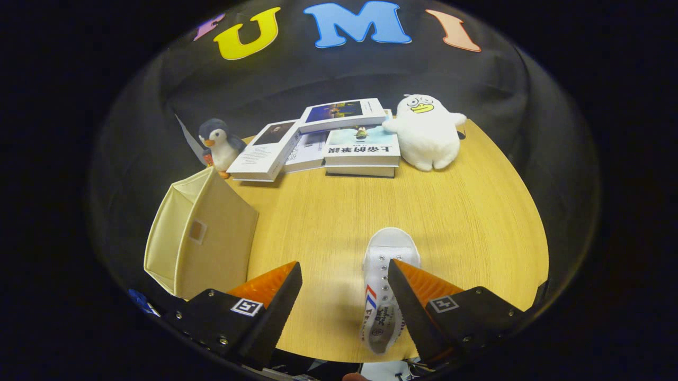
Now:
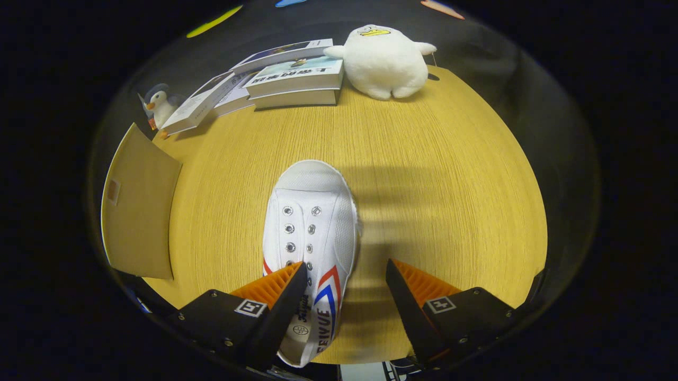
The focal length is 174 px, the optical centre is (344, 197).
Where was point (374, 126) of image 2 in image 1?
[423, 197]
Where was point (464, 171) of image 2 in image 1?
[482, 224]
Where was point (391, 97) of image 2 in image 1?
[432, 169]
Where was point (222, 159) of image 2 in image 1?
[306, 215]
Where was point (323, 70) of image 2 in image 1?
[387, 149]
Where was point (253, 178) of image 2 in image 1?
[340, 234]
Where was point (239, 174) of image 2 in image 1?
[326, 230]
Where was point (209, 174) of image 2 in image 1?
[294, 226]
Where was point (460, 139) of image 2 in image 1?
[480, 199]
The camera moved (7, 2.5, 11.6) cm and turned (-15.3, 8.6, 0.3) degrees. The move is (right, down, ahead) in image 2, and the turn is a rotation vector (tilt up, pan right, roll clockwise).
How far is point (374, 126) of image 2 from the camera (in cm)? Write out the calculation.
Same point in image 1: (423, 197)
Lens distortion: too large to triangulate
Depth by eye ≈ 23.2 cm
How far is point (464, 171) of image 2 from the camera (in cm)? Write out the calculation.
Same point in image 1: (482, 224)
Lens distortion: too large to triangulate
Depth by eye ≈ 20.0 cm
